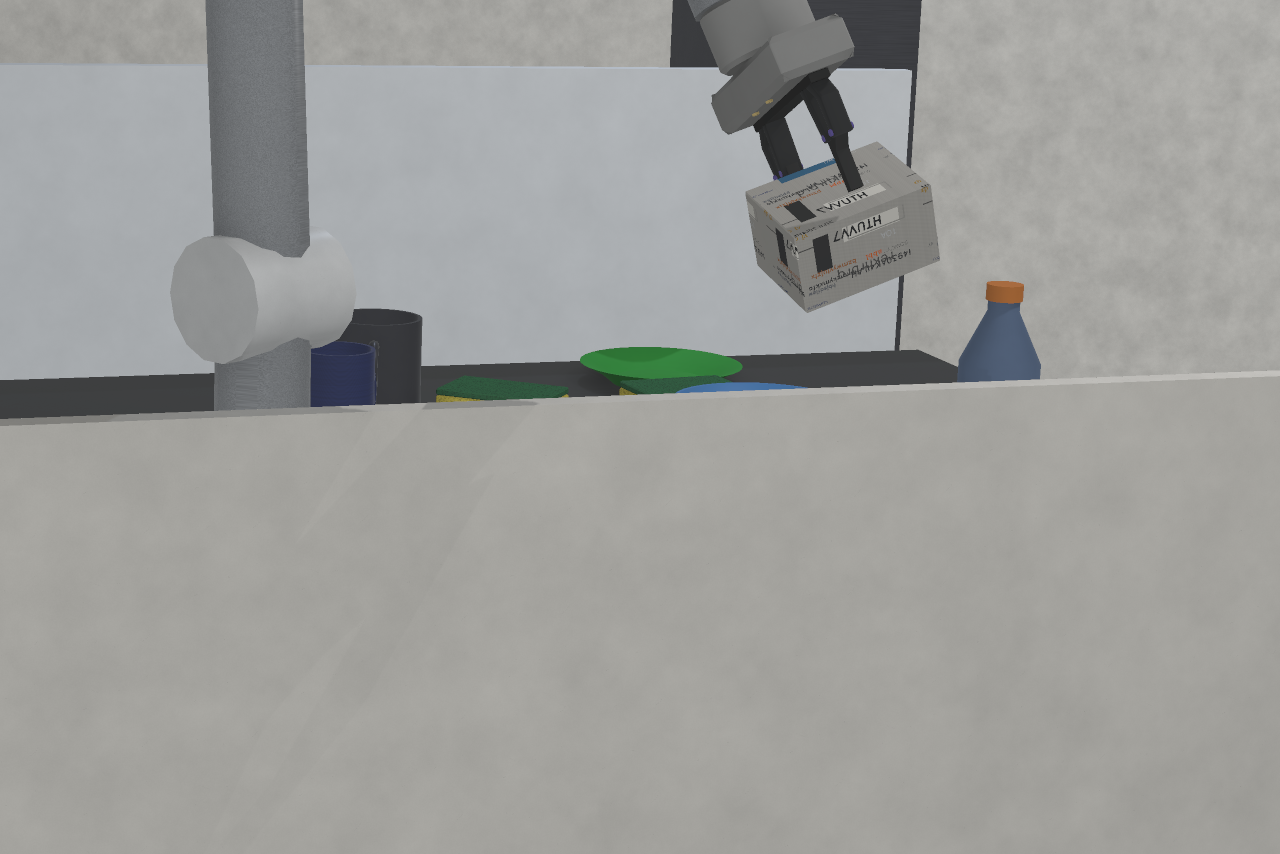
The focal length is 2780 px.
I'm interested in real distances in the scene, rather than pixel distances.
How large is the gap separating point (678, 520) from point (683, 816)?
221 millimetres

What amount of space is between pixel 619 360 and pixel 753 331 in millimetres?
256

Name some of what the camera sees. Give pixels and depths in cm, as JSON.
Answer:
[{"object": "box", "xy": [843, 228], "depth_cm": 175.5}]

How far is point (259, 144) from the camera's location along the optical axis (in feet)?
6.846

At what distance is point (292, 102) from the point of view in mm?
2096

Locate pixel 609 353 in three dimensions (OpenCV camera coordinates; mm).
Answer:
(-32, -76, 2884)

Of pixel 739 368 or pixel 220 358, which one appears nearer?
pixel 220 358

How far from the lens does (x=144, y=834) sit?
1854 millimetres

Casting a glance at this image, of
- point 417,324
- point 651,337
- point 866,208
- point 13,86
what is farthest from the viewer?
point 651,337

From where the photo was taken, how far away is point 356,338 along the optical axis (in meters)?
2.538

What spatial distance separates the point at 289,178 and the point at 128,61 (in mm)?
4400

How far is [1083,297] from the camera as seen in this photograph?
5.764 meters

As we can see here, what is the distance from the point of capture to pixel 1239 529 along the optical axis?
2.115 metres

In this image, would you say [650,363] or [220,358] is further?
[650,363]

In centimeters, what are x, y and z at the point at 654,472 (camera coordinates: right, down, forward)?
(1.0, 3.2, 192.9)

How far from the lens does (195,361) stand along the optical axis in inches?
112.85

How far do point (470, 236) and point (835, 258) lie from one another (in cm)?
122.1

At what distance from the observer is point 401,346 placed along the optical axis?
2.546 metres
